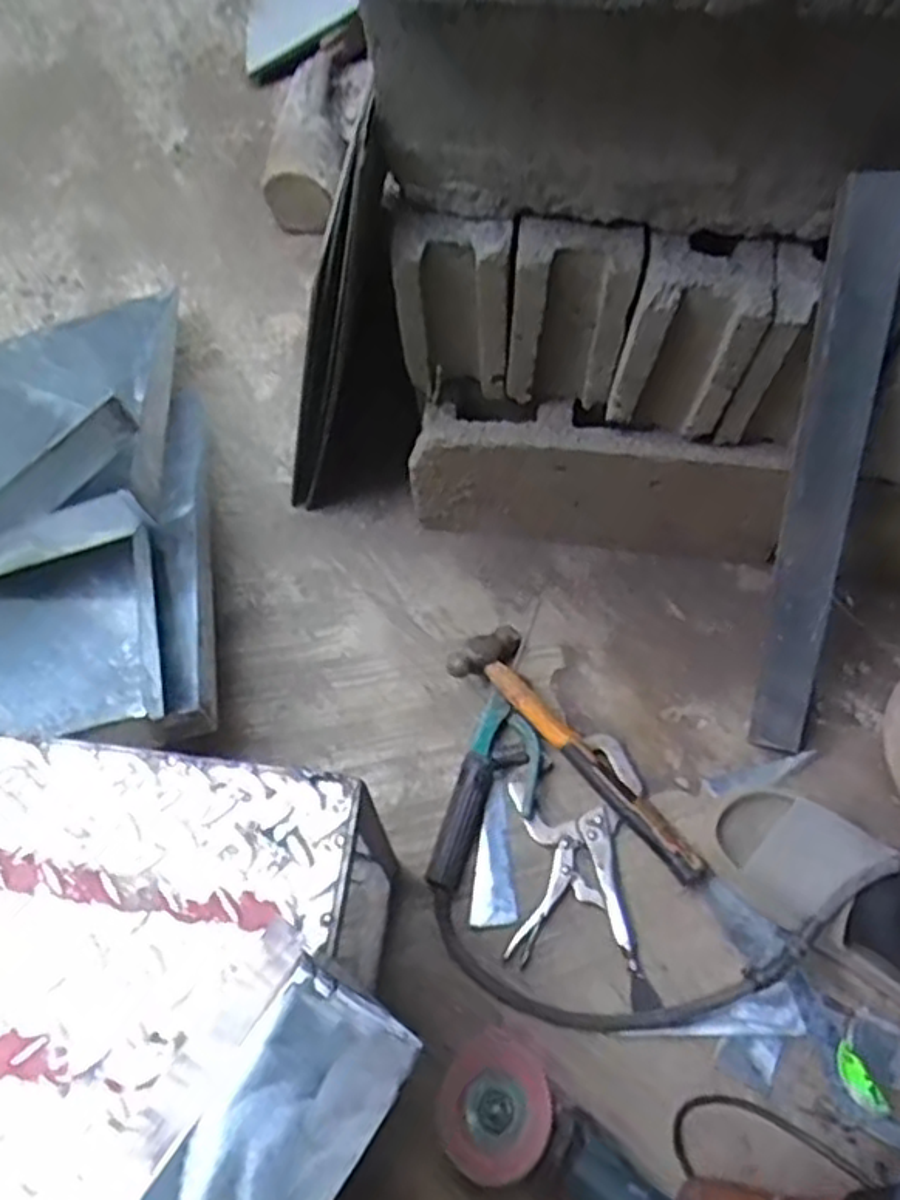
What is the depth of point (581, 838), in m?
0.83
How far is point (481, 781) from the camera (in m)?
0.84
